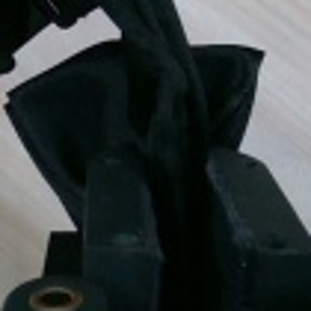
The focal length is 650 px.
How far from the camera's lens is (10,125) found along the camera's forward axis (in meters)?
0.206

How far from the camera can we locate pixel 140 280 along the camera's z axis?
77mm

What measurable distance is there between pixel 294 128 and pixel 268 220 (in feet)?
0.467

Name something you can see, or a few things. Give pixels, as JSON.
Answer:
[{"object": "bow tie", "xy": [140, 108]}]

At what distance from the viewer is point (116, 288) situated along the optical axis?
0.077m

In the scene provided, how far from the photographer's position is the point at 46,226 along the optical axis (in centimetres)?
20.0

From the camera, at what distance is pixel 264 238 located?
0.078 metres

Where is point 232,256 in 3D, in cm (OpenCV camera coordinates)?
(0.9, 1.2, 8.0)

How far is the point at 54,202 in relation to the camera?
0.202m

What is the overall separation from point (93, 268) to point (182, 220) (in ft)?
0.071

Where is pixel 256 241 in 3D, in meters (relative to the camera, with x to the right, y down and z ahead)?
(0.012, 0.010, 0.077)

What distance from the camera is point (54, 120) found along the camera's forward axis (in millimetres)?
119

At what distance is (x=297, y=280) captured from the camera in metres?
0.077
